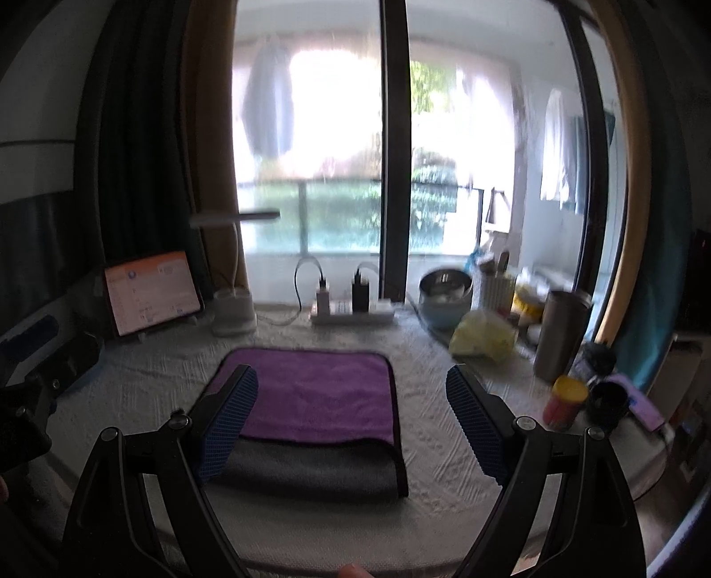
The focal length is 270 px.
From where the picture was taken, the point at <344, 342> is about 21 inches away.
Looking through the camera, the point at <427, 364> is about 18 inches away.
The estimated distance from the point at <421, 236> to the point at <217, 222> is 23 inches.
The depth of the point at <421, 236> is 31 inches.
